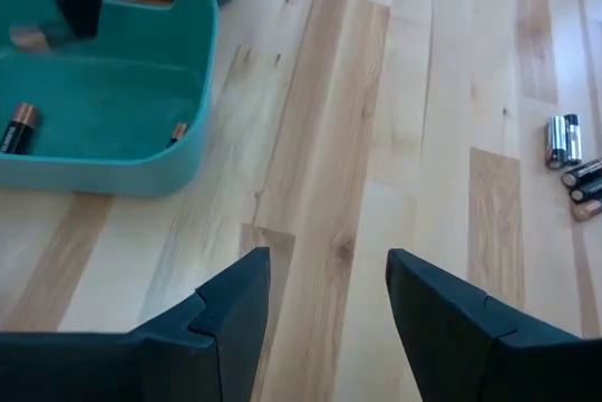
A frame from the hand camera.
in-hand camera vertical offset from the tool axis to the silver-and-black battery at (556, 139) (millimeters; positive means down)	-2
the silver-and-black battery at (556, 139) L/R of the jaws	right
tool tip to the silver-and-black battery at (556, 139) along axis (millimeters)	217
